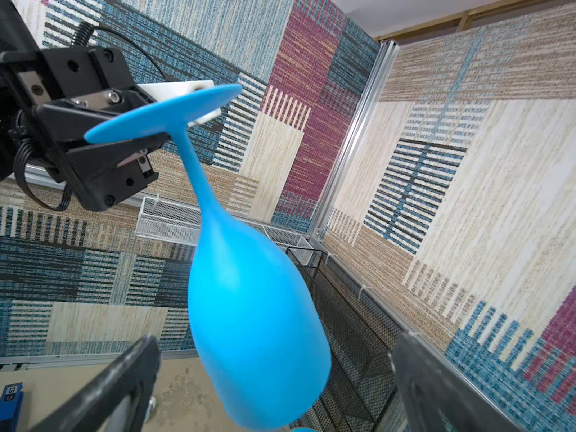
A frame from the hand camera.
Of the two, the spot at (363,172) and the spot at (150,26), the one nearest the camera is the spot at (150,26).
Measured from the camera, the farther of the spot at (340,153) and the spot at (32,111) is the spot at (340,153).
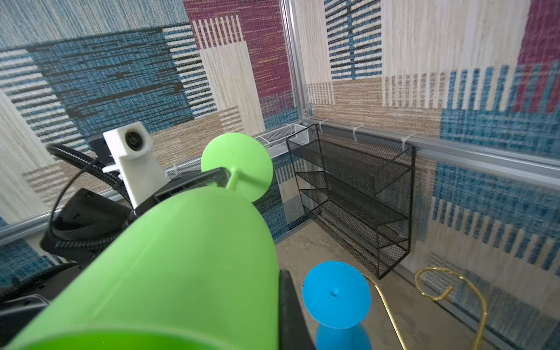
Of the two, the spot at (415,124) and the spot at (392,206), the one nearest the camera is the spot at (415,124).
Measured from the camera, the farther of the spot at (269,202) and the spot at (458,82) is the spot at (269,202).
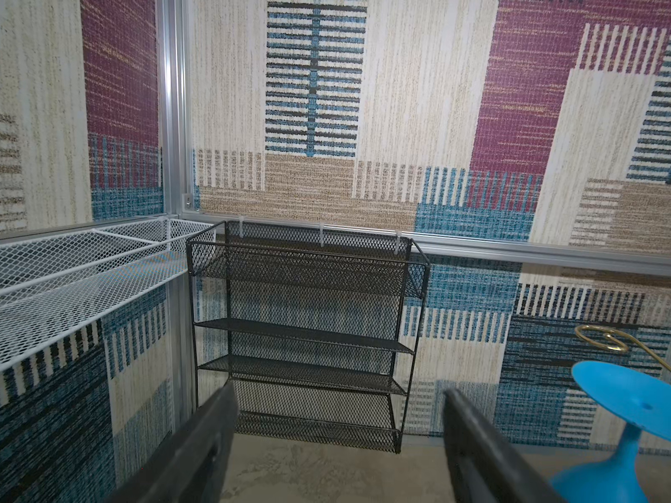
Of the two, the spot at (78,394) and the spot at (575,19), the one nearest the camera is the spot at (78,394).
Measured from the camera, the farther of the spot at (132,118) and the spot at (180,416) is the spot at (180,416).
